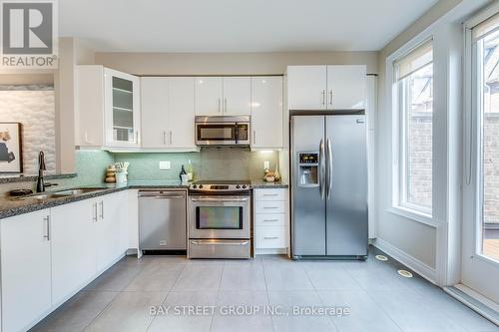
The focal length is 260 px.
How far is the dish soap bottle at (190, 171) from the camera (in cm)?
383.0
